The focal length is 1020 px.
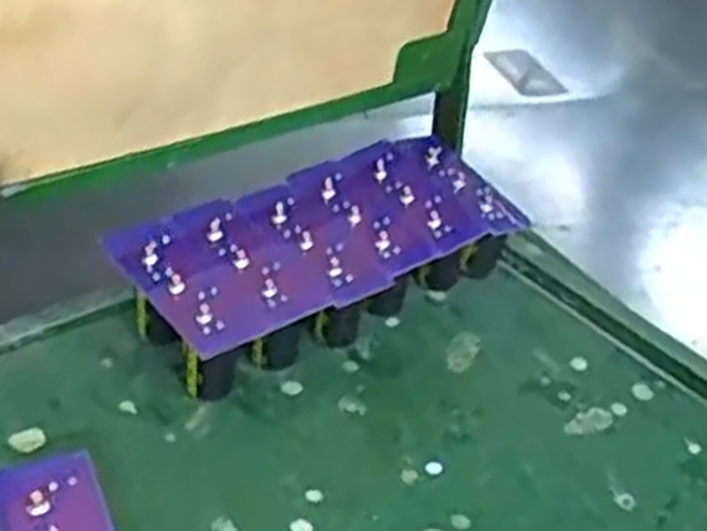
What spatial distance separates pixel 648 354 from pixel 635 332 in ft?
0.075

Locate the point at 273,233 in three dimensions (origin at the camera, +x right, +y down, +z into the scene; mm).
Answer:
(-61, -24, 791)

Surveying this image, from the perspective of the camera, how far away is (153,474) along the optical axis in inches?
25.85

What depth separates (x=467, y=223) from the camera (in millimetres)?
837

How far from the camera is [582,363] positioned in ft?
2.553

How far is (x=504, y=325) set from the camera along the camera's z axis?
2.676 feet

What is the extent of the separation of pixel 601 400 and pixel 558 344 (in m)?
0.066

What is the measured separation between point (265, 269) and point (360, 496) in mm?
193

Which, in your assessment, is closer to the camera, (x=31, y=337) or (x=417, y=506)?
(x=417, y=506)

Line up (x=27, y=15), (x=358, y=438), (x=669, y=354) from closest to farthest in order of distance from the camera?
(x=27, y=15)
(x=358, y=438)
(x=669, y=354)

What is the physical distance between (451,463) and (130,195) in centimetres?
120.7

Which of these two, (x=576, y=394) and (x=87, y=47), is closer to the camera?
(x=87, y=47)

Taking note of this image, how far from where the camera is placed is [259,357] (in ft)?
2.445

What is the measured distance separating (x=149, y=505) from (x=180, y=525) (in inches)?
0.97

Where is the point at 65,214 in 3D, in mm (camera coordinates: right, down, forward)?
(-495, -87, 1826)

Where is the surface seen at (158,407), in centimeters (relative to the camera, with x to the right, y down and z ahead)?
(-13.2, 9.7, 70.8)

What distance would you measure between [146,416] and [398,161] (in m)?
0.320

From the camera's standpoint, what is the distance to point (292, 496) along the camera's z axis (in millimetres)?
648

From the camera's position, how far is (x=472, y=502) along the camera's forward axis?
0.652 m

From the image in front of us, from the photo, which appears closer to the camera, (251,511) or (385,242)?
(251,511)

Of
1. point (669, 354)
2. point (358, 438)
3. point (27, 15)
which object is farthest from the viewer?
point (669, 354)

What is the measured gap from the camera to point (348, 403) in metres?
0.721

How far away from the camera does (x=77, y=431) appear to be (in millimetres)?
680
